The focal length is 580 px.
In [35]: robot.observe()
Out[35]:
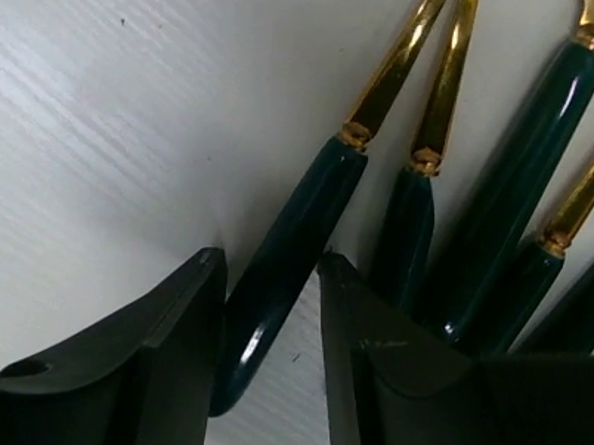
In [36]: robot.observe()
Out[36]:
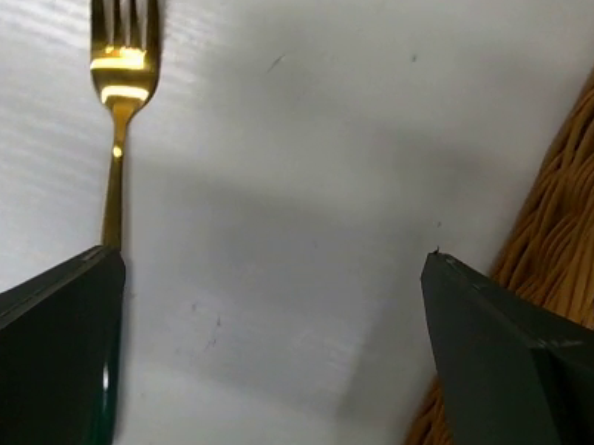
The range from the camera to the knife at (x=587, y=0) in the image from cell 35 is twelve centimetres.
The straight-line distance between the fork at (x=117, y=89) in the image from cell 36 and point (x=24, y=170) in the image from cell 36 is five centimetres.
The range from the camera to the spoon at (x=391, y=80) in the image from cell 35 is thirteen centimetres.
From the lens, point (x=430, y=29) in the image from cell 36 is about twenty-one centimetres away.
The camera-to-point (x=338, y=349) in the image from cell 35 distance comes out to nine centimetres.
